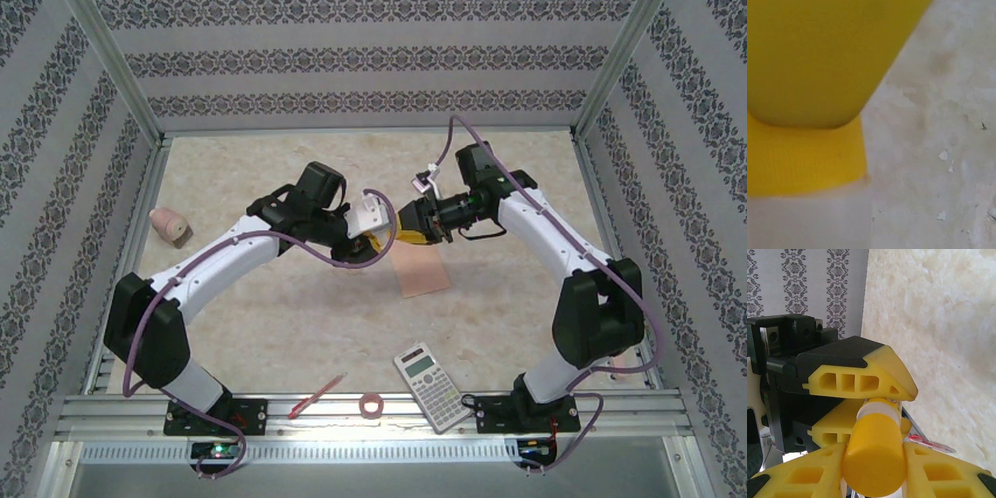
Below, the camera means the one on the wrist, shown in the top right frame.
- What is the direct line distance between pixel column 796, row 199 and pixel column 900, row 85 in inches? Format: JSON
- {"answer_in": 11}
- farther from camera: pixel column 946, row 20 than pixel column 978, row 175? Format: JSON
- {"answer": true}
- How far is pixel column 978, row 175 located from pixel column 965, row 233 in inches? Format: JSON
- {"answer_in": 2}
